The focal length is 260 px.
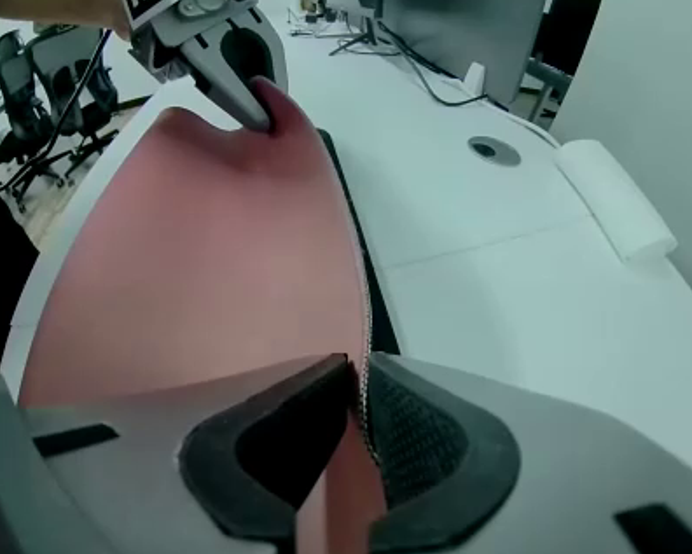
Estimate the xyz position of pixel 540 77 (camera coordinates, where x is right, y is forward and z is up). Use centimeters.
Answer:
(92.4, 82.2, 89.6)

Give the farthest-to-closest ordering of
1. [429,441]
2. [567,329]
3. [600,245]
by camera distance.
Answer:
[600,245] > [567,329] > [429,441]

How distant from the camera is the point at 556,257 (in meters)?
0.176

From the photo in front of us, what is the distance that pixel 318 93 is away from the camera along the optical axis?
0.346 meters

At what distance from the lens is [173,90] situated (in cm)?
37.3

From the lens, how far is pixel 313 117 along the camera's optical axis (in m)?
0.296

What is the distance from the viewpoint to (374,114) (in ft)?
0.997

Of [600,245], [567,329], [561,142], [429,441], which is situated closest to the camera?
[429,441]

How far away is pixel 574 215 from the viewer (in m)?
0.202

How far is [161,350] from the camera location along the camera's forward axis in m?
0.140

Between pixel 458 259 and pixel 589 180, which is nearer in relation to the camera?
pixel 458 259

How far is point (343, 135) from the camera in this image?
0.883 ft

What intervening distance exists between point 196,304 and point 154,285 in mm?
36

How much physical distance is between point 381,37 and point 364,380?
0.900 meters

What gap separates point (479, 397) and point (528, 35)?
0.438 meters

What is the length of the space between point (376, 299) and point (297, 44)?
849 mm

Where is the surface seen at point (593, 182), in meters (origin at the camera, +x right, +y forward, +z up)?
(0.258, 0.197, 0.086)

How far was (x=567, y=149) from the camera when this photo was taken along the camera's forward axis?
22.2 centimetres

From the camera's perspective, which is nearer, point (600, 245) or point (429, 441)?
point (429, 441)

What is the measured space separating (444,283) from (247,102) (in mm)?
211

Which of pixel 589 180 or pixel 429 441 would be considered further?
pixel 589 180

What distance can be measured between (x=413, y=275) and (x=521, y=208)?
0.135 meters

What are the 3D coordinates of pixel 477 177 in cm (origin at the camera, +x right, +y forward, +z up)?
(13.2, 23.1, 9.6)
